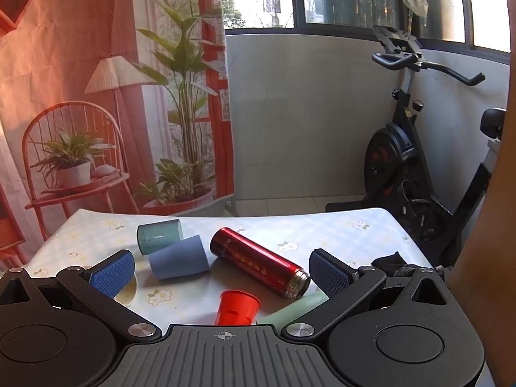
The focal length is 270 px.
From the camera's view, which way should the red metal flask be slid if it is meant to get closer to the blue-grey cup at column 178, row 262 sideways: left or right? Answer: left
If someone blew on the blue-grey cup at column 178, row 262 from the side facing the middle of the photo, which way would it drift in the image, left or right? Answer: left
